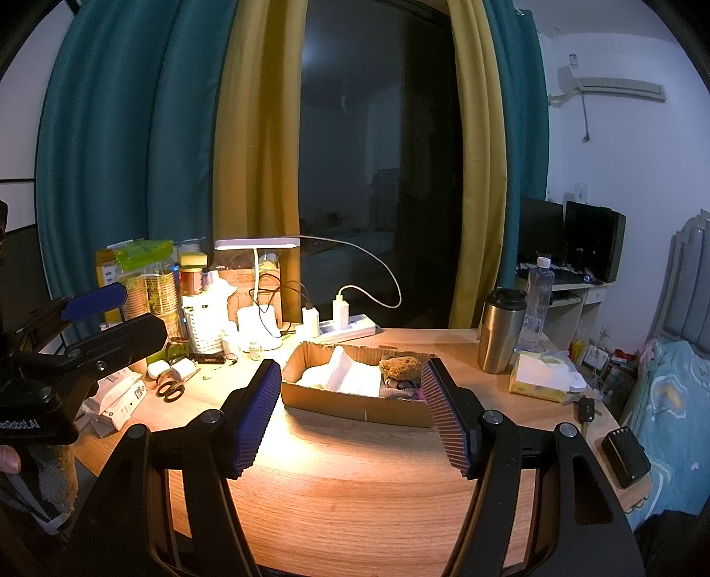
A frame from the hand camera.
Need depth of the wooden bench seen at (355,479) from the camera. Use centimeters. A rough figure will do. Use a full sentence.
The distance between the lens and the wooden bench seen at (355,479) is 30 centimeters.
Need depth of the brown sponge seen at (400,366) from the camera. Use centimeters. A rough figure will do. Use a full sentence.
The distance between the lens and the brown sponge seen at (400,366) is 41 centimeters.
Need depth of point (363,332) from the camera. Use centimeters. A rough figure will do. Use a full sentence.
The distance between the lens and point (363,332) is 66 centimeters.
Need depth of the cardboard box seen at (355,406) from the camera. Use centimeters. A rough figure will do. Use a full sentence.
The distance between the lens and the cardboard box seen at (355,406) is 39 centimeters.
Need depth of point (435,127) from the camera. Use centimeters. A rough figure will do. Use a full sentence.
The distance between the lens and point (435,127) is 109 centimeters.
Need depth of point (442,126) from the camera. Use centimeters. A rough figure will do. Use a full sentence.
The distance between the lens and point (442,126) is 108 centimeters.
